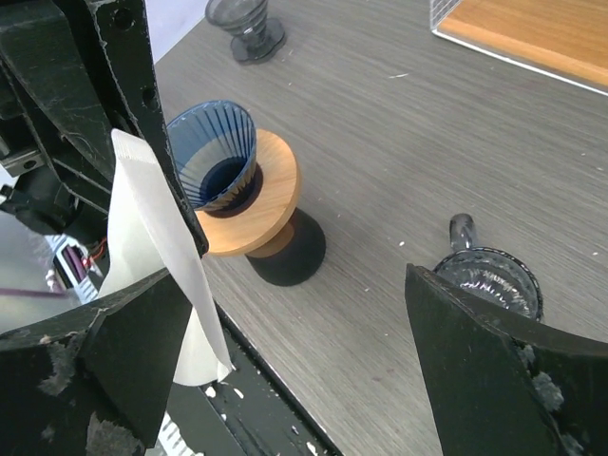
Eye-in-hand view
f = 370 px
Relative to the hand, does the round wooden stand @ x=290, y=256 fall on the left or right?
Easy: left.
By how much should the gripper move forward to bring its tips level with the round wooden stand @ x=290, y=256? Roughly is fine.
About 14 centimetres.
